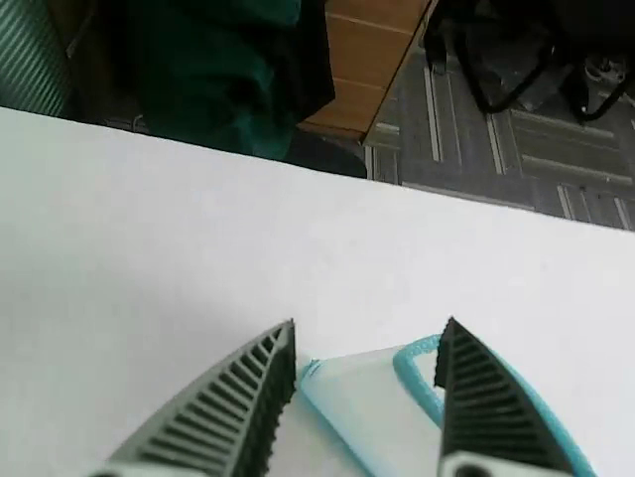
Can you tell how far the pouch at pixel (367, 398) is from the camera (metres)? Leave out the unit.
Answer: 0.342
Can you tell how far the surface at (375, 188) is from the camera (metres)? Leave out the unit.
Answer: 0.440
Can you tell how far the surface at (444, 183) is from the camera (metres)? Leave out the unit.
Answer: 1.612
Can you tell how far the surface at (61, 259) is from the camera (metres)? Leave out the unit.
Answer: 0.336
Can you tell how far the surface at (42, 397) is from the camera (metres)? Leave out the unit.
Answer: 0.292
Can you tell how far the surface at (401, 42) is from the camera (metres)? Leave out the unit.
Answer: 1.212
